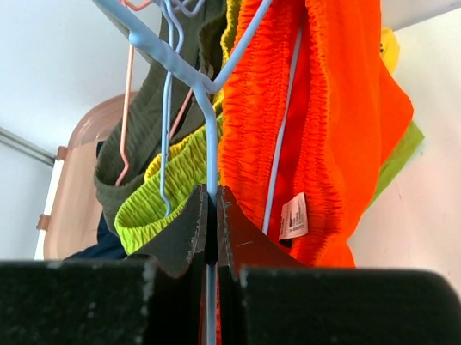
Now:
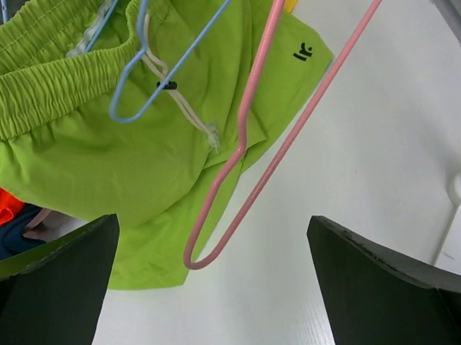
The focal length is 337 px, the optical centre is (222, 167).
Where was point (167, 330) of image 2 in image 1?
out of view
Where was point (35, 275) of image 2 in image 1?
on the gripper
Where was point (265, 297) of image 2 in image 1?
out of view
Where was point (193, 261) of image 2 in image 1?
out of view
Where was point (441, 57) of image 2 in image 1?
out of view
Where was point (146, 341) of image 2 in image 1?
out of view
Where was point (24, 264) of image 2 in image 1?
on the gripper
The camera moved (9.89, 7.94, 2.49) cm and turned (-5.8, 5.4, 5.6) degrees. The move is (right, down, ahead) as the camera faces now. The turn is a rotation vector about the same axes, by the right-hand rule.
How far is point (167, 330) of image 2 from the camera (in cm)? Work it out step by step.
Same point in image 1: out of view, so can't triangulate
Depth ≈ 51.2 cm
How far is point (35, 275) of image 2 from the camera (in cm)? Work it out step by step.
Same point in image 1: it moves with the camera, so can't triangulate
Depth ≈ 8.3 cm
